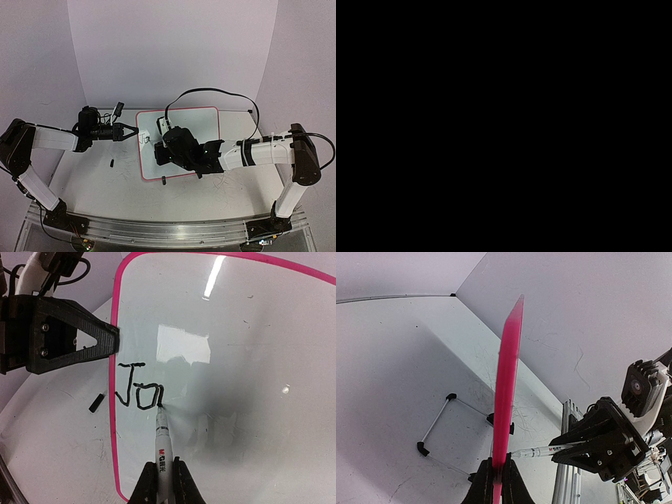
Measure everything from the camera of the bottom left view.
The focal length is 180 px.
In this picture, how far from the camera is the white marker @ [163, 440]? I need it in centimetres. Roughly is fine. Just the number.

11

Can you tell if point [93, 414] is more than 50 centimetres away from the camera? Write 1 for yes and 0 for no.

0

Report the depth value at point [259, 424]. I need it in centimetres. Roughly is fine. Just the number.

12

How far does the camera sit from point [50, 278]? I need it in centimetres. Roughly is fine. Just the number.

13

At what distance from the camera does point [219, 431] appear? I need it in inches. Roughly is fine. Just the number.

5

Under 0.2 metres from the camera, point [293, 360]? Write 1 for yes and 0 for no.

1

